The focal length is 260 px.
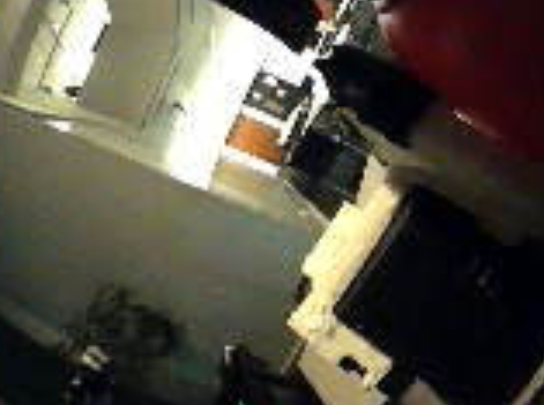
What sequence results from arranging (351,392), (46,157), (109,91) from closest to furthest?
(351,392), (46,157), (109,91)

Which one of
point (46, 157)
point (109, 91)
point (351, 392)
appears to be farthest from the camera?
point (109, 91)

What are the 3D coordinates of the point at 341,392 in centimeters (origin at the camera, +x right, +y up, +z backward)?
(17.4, -48.3, -55.2)

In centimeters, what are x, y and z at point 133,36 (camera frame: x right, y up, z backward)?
(-171.1, 206.2, -267.3)

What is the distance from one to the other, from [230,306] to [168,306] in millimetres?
483

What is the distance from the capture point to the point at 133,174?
65.47 inches

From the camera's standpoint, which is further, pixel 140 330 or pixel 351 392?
pixel 140 330

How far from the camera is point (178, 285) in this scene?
1.827 meters

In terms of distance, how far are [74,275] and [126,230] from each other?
62.4 centimetres

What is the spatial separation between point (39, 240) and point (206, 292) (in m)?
1.407

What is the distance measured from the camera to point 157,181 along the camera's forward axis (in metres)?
1.695

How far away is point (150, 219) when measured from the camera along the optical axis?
172.7 centimetres

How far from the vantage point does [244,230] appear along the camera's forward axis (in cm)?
183.3

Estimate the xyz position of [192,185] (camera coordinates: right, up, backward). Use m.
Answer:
(-0.542, 0.120, -1.740)

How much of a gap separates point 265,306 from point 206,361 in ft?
2.409

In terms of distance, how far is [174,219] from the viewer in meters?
1.751

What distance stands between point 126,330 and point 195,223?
1.051 meters

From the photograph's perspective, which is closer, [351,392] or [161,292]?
[351,392]

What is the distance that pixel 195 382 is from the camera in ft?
6.441

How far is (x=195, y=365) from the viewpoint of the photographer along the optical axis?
1943 millimetres

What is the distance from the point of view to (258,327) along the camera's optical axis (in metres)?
1.974

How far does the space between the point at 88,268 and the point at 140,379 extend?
1091 millimetres

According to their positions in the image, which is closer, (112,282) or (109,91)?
(112,282)
